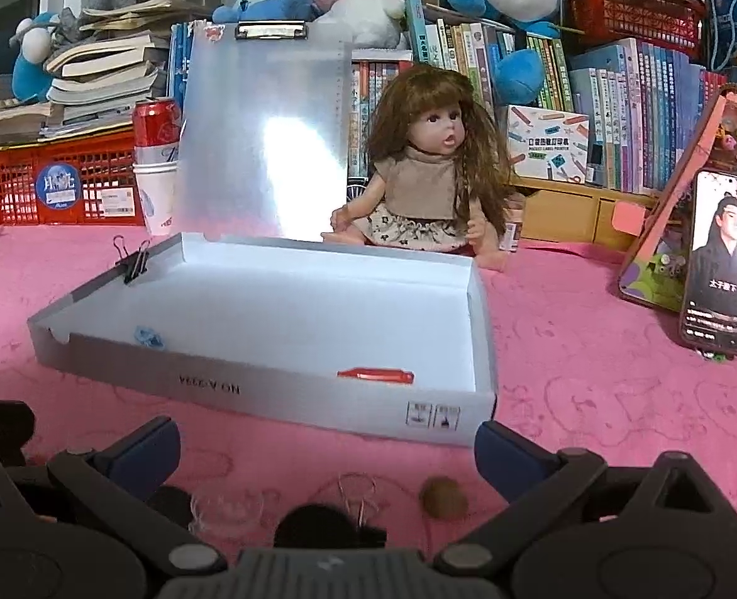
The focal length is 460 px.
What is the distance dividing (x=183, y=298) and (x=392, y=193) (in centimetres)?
29.3

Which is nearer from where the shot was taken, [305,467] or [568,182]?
[305,467]

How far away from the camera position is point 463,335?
0.357m

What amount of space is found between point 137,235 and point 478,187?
0.458 meters

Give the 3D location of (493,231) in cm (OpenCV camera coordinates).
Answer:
(14.6, -7.9, 52.7)

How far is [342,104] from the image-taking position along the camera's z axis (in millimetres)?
584

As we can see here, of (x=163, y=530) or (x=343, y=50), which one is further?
(x=343, y=50)

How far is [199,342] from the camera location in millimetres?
323

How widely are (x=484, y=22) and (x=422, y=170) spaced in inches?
11.12

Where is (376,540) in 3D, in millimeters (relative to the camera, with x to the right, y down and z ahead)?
(5, 96, 169)

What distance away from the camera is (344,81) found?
583 mm

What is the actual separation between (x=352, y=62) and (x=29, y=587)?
25.76 inches

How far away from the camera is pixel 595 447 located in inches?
9.51

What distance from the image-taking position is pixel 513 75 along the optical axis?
1.839ft

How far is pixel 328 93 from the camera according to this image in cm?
58.3

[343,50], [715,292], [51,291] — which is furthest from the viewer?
[343,50]

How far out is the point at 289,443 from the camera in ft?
0.774
